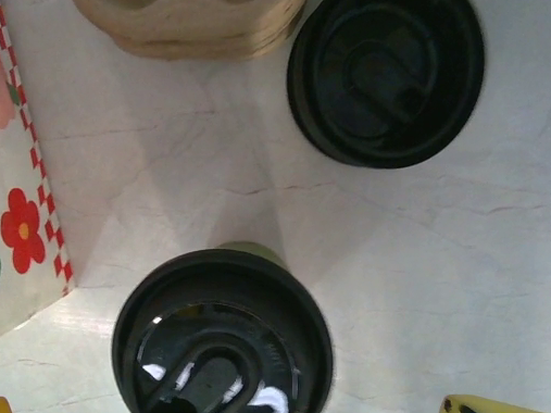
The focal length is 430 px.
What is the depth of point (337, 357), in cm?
27.4
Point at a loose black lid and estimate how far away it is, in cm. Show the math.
Pixel: (384, 76)
Edges: (287, 82), (483, 82)
Span in pixels = 483 − 287 = 196 px
Actual span ≈ 9.2 cm
Distance from the camera = focal length × actual span ÷ span in pixels = 430 × 9.2 ÷ 196 = 20.2 cm
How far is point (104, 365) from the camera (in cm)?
30.1
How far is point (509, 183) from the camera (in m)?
0.238
